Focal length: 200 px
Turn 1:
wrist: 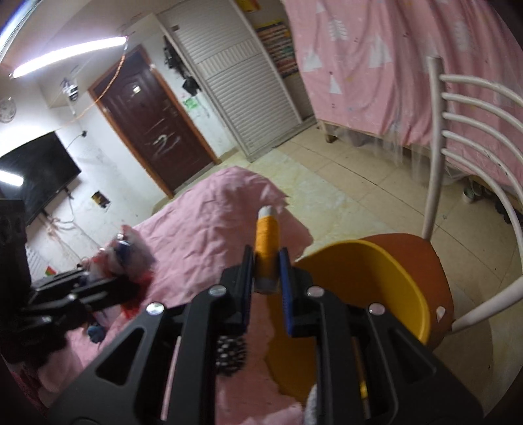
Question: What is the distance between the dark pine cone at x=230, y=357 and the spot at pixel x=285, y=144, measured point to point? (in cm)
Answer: about 218.4 centimeters

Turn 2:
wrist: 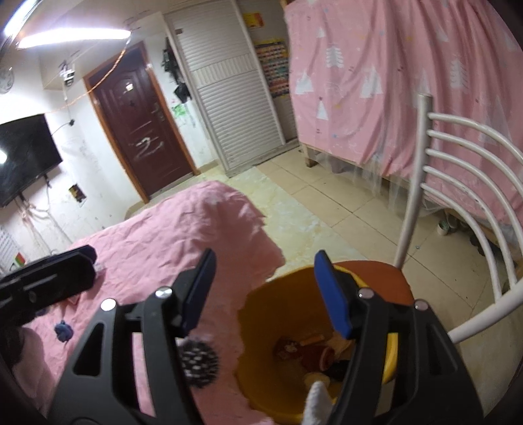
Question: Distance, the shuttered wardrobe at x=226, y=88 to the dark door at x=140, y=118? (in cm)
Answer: about 121.8 centimeters

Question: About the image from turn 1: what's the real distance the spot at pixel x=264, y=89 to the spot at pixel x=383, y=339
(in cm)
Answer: about 219.0 centimeters

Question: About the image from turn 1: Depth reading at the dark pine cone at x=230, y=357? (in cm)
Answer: about 14.0 centimeters

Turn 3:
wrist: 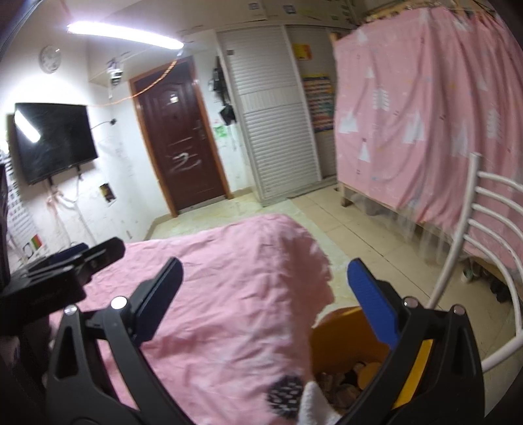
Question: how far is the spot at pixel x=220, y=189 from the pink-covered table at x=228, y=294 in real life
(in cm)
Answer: about 257.3 centimeters

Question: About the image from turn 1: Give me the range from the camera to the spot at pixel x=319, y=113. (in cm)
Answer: about 153.6 centimeters

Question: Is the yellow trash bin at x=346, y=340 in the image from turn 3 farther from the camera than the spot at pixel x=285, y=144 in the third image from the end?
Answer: no

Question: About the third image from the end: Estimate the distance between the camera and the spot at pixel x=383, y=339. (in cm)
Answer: about 4.9 centimeters

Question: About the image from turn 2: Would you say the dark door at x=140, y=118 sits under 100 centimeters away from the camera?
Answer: no

